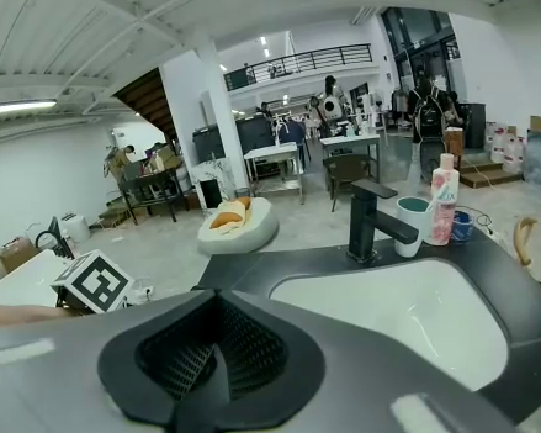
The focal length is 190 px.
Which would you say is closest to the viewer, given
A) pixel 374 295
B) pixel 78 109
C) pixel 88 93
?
pixel 374 295

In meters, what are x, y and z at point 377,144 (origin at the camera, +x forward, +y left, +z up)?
(2.256, -1.413, 0.877)

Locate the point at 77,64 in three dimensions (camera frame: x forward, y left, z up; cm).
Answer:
(127.3, 276.8, 235.3)

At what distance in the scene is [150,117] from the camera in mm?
3654

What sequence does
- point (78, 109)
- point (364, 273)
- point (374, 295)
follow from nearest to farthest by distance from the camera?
1. point (374, 295)
2. point (364, 273)
3. point (78, 109)

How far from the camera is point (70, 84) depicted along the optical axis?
143.5 centimetres

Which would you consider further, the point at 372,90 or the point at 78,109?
the point at 372,90

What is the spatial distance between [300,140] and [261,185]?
38.86 inches

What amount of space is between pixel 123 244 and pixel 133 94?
3346 mm

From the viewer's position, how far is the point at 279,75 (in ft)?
24.020

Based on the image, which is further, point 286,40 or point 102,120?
point 286,40

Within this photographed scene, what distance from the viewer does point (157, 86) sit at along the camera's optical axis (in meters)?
2.895

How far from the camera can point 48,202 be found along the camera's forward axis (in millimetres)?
2126

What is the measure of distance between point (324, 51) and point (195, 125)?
726.3 centimetres

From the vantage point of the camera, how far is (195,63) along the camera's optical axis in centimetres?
326.7

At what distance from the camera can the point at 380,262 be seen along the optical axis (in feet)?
1.424

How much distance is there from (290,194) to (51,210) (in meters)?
4.919

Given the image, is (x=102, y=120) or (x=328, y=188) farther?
(x=102, y=120)

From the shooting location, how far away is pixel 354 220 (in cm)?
42.6

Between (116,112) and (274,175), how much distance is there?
448.0 cm

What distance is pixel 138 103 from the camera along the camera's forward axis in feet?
10.243

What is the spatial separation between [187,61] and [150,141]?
10.656ft

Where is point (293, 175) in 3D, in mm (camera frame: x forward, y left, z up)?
(3069, -396, 662)
